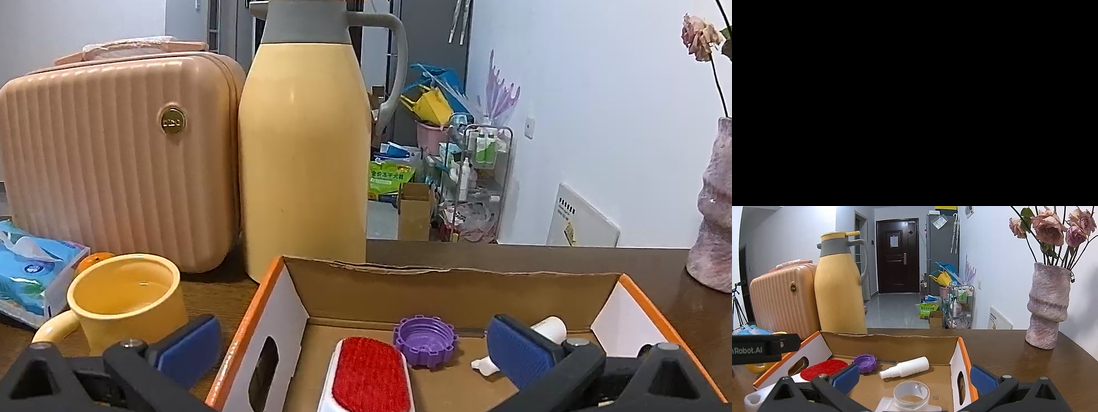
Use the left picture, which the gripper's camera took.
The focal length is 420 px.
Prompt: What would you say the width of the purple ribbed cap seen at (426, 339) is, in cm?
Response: roughly 5.3 cm

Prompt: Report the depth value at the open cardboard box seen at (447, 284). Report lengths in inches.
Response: roughly 13.9 in

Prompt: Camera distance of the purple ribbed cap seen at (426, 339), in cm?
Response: roughly 33.7 cm

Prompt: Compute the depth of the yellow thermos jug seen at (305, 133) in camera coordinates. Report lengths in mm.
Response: roughly 375 mm

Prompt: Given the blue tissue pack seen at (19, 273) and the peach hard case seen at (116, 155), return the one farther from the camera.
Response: the peach hard case

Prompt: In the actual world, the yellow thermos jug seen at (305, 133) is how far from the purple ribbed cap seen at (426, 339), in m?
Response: roughly 0.210 m

